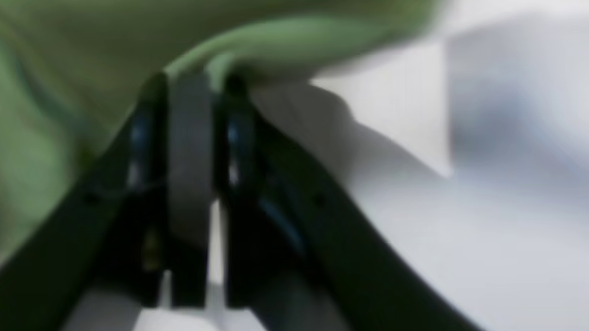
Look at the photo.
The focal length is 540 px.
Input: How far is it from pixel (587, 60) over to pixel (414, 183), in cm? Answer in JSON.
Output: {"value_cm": 4.7}
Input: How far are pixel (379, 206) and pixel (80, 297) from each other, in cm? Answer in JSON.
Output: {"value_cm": 10.1}
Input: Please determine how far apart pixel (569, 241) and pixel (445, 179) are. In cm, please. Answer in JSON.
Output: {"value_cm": 3.2}
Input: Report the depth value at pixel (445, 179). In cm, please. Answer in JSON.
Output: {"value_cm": 14.5}
